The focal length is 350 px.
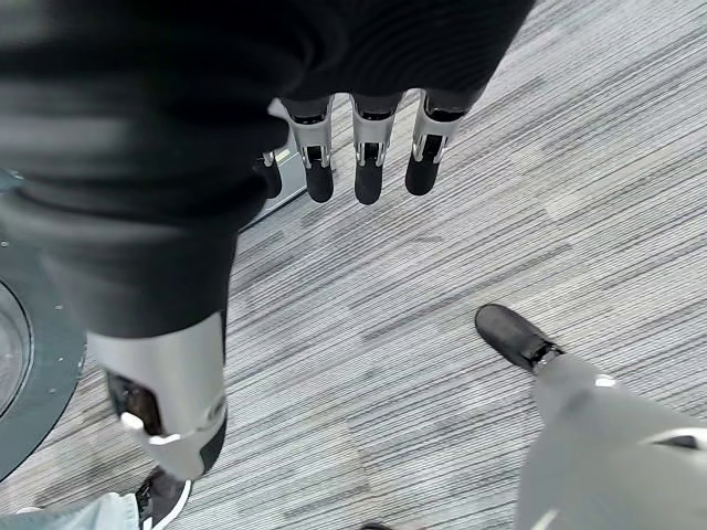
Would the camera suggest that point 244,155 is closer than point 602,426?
Yes

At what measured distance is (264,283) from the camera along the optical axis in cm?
72.8

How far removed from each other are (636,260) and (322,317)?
0.497 meters

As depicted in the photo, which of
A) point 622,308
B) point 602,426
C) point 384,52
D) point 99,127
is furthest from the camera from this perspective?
point 622,308

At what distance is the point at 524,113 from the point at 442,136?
0.574m

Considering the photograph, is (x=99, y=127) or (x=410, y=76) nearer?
(x=99, y=127)

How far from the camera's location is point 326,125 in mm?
141

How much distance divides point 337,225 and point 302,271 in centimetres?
11.4

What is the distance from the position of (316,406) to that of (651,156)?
2.177 feet

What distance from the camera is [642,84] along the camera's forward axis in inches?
21.09

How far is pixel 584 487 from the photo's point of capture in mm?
184

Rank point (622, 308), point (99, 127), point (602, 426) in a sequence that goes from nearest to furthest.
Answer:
1. point (99, 127)
2. point (602, 426)
3. point (622, 308)

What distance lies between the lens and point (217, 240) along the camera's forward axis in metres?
0.065

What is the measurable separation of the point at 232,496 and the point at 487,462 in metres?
0.472

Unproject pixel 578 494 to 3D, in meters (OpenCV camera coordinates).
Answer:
(0.129, 0.113, 0.186)

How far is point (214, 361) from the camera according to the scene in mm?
76

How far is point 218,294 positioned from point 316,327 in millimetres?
597

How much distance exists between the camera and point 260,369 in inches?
27.40

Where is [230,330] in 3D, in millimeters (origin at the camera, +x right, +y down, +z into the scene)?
(-224, 104, 742)

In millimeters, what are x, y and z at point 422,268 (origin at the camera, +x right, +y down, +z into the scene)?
(150, -22, 607)

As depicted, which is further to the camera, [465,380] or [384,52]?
[465,380]

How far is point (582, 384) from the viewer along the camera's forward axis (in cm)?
33.1

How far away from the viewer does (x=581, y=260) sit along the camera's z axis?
20.88 inches
